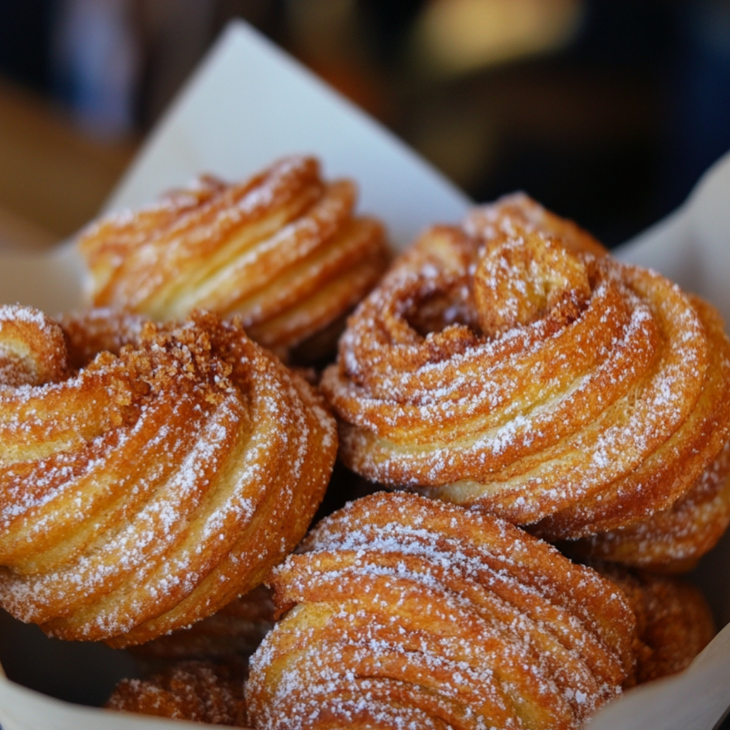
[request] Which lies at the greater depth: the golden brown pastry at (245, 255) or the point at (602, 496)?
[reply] The golden brown pastry at (245, 255)
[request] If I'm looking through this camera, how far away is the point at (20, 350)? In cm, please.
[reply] 24.6cm
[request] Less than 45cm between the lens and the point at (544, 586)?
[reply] Yes
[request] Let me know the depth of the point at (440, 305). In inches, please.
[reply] 10.9in
